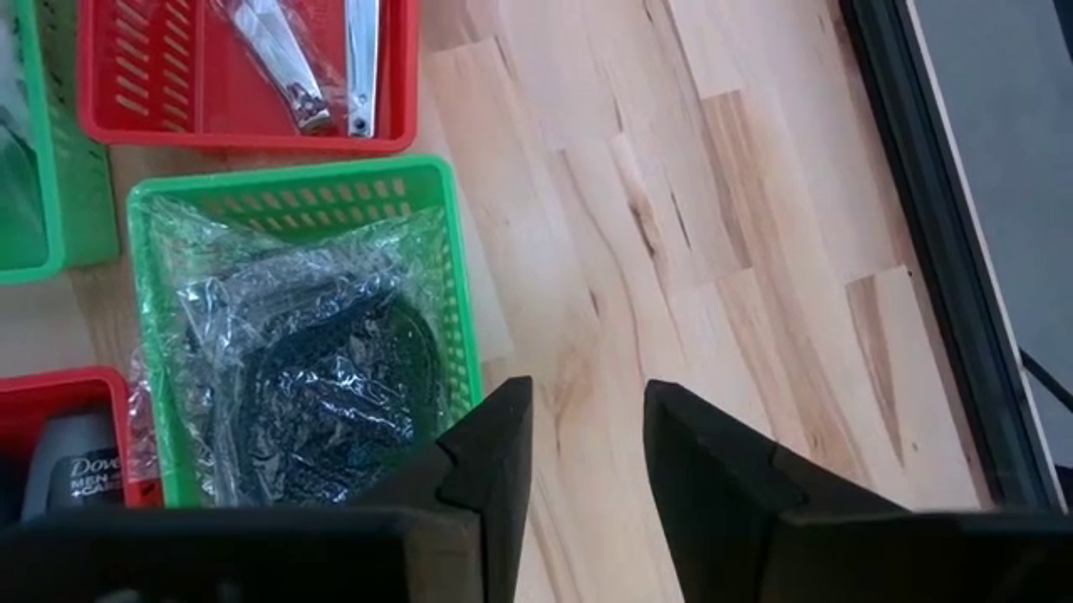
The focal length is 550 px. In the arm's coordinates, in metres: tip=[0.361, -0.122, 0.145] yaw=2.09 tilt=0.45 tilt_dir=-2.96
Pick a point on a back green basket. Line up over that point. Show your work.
Back green basket: pixel (304, 203)
Going straight down, the gripper lands at: (507, 361)
Gap right in the image ≈ -0.083 m
Gap up in the image ≈ 0.062 m
Image right, in the arm's axes = (cos(yaw), sin(yaw)) = (cos(2.09), sin(2.09)) = (-0.496, 0.868)
Image up, in the arm's axes = (-sin(yaw), cos(yaw)) = (-0.868, -0.496)
Move = gap right × image right + gap up × image up = -0.083 × (-0.496, 0.868) + 0.062 × (-0.868, -0.496) = (-0.013, -0.103) m
New position = tip + move = (0.361, -0.122) + (-0.013, -0.103) = (0.348, -0.225) m
Distance to move = √((-0.013)² + (-0.103)²) = 0.104 m
Lined up before moving (within 0.02 m)? 0.104 ≥ 0.02, so no
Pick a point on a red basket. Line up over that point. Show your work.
Red basket: pixel (176, 91)
Going straight down, the gripper lands at: (507, 361)
Gap right in the image ≈ -0.144 m
Gap up in the image ≈ 0.116 m
Image right, in the arm's axes = (cos(yaw), sin(yaw)) = (cos(2.09), sin(2.09)) = (-0.496, 0.868)
Image up, in the arm's axes = (-sin(yaw), cos(yaw)) = (-0.868, -0.496)
Move = gap right × image right + gap up × image up = -0.144 × (-0.496, 0.868) + 0.116 × (-0.868, -0.496) = (-0.029, -0.183) m
New position = tip + move = (0.361, -0.122) + (-0.029, -0.183) = (0.332, -0.305) m
Distance to move = √((-0.029)² + (-0.183)²) = 0.185 m
Lined up before moving (within 0.02 m)? 0.185 ≥ 0.02, so no
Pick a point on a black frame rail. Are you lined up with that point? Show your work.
Black frame rail: pixel (884, 39)
Going straight down, the gripper lands at: (507, 361)
Gap right in the image ≈ 0.194 m
Gap up in the image ≈ 0.168 m
Image right, in the arm's axes = (cos(yaw), sin(yaw)) = (cos(2.09), sin(2.09)) = (-0.496, 0.868)
Image up, in the arm's axes = (-sin(yaw), cos(yaw)) = (-0.868, -0.496)
Move = gap right × image right + gap up × image up = 0.194 × (-0.496, 0.868) + 0.168 × (-0.868, -0.496) = (-0.242, 0.085) m
New position = tip + move = (0.361, -0.122) + (-0.242, 0.085) = (0.119, -0.037) m
Distance to move = √((-0.242)² + 0.085²) = 0.256 m
Lined up (within 0.02 m)? 0.256 ≥ 0.02, so no
